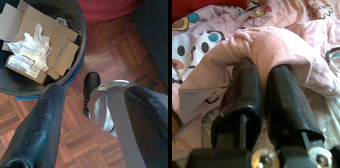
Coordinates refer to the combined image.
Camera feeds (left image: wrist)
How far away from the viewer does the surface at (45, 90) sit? 3 in.
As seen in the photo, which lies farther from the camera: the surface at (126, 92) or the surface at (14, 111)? The surface at (14, 111).
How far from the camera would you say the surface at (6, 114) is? 25 in.
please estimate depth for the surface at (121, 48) 25 in.
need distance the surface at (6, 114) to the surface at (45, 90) 26 in.
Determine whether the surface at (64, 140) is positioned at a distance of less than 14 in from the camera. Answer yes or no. No.
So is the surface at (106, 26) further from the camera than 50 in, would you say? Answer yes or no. No.
